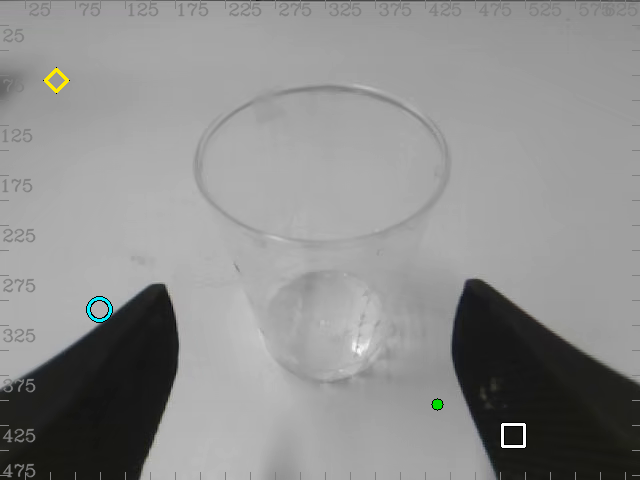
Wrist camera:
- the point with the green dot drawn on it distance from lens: 7 in
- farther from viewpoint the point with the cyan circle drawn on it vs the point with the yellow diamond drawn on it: the point with the yellow diamond drawn on it
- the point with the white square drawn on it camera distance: 4 in
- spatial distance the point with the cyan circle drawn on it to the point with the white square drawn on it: 7 in
